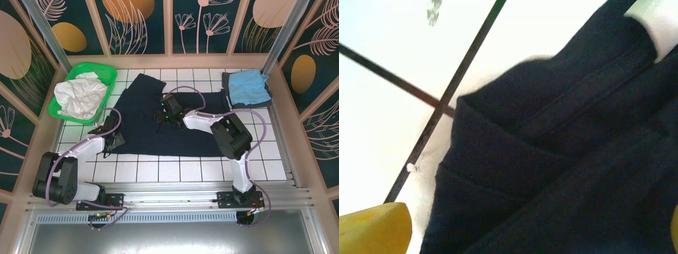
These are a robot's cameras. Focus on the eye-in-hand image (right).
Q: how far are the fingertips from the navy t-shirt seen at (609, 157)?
3.6 centimetres
